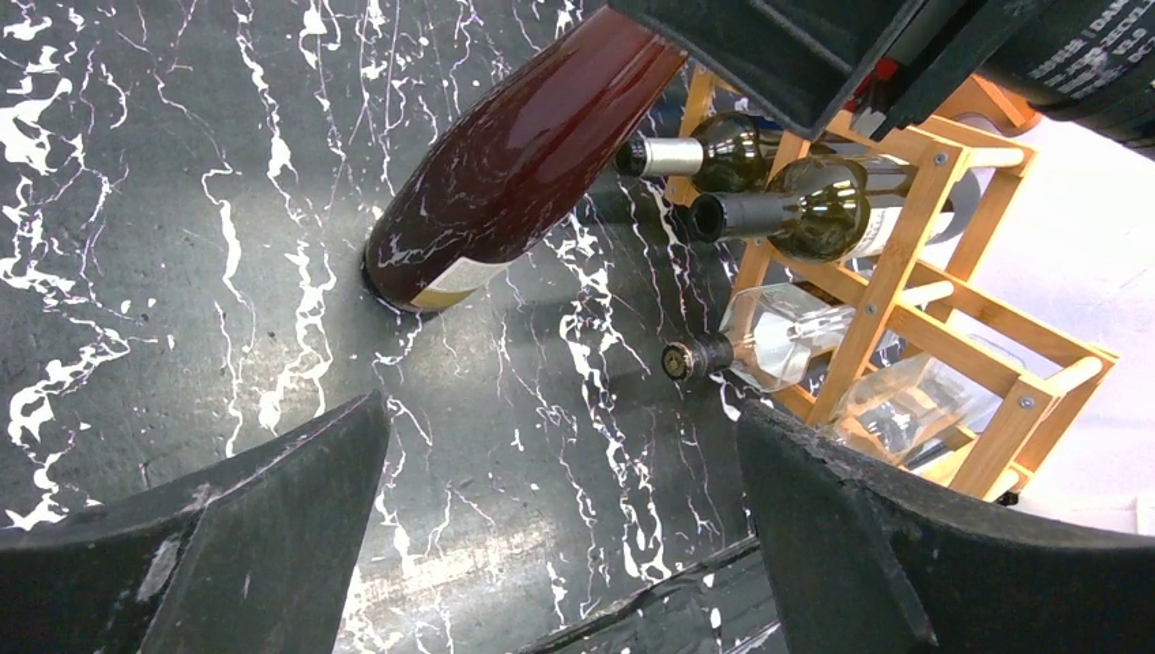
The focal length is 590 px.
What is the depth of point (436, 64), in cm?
45.4
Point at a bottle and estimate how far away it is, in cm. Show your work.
Pixel: (507, 170)
Edges: (469, 112), (569, 212)
Span in pixels = sqrt((569 - 469)^2 + (212 - 112)^2) = 141 px
Real span ≈ 6.3 cm
Distance from the camera = focal length * real span / span in pixels = 590 * 6.3 / 141 = 26.4 cm
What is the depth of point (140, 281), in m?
0.322
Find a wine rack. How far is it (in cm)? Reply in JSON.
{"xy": [988, 469], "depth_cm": 36.0}
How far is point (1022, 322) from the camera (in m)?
0.426
